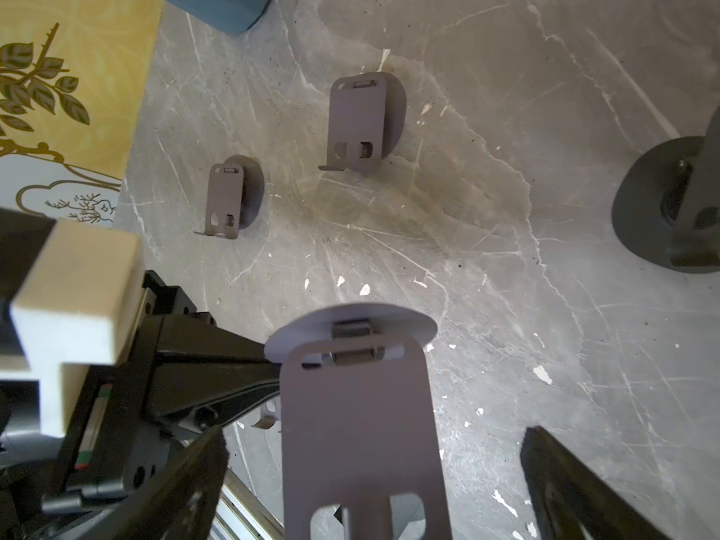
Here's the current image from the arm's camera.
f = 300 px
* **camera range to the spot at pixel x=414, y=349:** 11.1cm
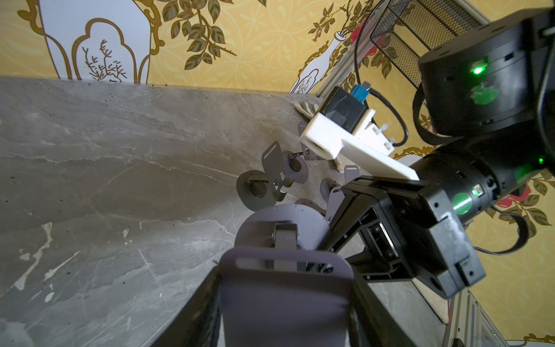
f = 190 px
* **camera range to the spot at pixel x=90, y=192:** 24.4cm
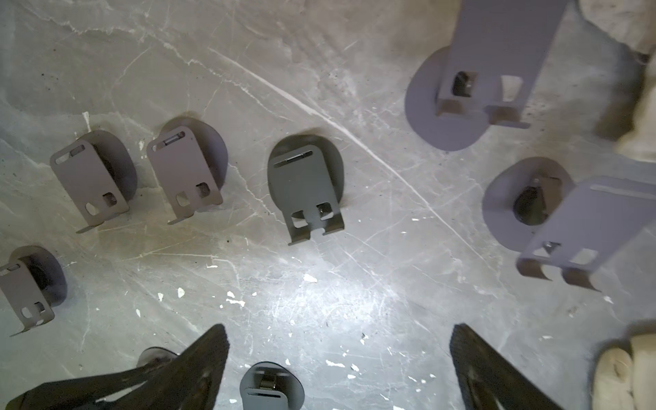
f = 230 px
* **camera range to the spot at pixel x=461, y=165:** 22.9cm
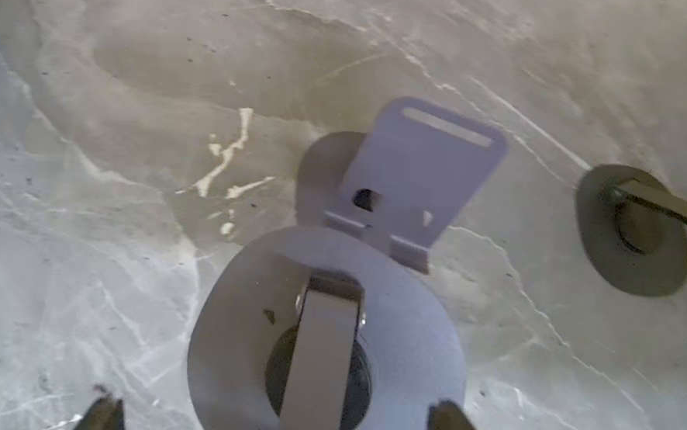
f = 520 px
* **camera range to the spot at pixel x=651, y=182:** 39.9cm
